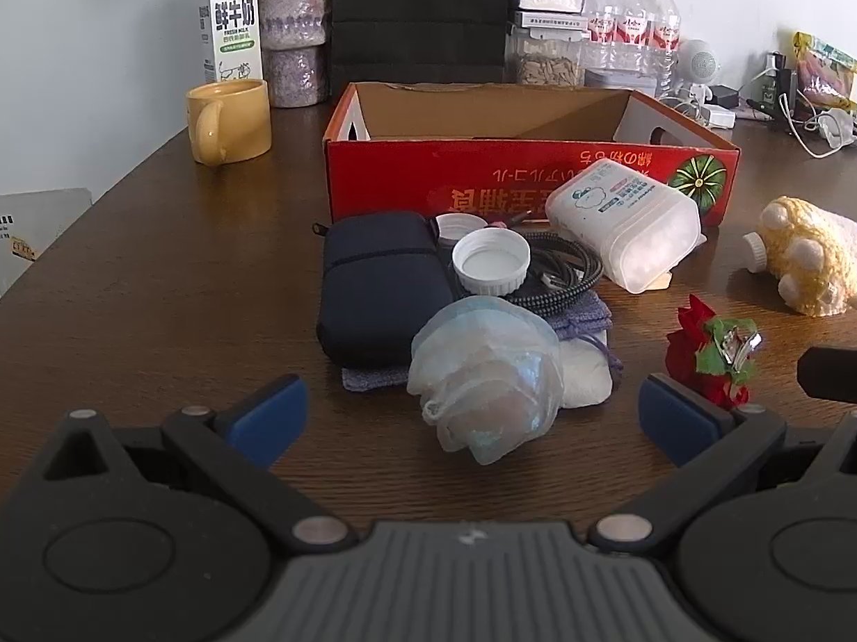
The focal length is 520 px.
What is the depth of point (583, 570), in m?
0.051
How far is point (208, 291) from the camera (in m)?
0.302
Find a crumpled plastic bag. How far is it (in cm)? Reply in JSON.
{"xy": [485, 379], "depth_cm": 17.9}
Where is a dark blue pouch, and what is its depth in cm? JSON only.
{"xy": [380, 288], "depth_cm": 26.0}
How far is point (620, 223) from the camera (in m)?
0.293
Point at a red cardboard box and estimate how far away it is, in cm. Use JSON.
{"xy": [526, 177], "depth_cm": 37.0}
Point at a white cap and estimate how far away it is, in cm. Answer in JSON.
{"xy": [492, 260], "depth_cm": 27.5}
